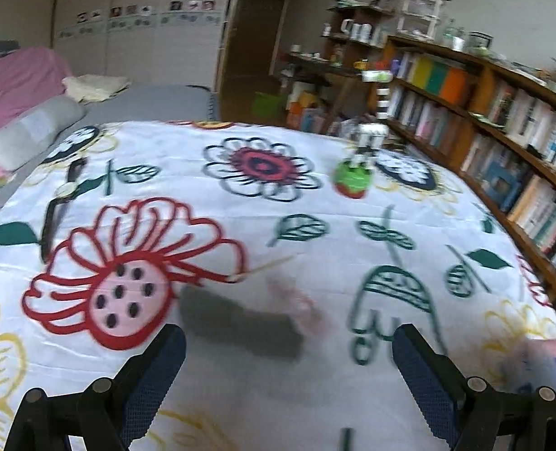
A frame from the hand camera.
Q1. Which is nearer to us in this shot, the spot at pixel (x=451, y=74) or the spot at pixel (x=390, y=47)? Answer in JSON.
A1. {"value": "spot at pixel (x=451, y=74)"}

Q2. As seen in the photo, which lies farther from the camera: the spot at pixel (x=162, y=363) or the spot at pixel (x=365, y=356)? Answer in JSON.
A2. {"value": "spot at pixel (x=365, y=356)"}

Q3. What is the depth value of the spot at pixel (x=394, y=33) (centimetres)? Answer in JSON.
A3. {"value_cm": 135}

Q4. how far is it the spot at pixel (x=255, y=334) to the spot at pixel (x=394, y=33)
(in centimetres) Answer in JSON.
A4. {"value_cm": 191}

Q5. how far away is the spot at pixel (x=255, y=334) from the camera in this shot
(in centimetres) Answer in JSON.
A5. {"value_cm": 18}

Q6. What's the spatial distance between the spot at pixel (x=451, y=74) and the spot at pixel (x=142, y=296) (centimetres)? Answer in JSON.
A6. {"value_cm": 149}

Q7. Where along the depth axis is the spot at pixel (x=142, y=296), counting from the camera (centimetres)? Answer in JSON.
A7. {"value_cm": 19}

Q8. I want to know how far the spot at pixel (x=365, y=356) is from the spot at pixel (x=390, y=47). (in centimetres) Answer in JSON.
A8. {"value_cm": 177}

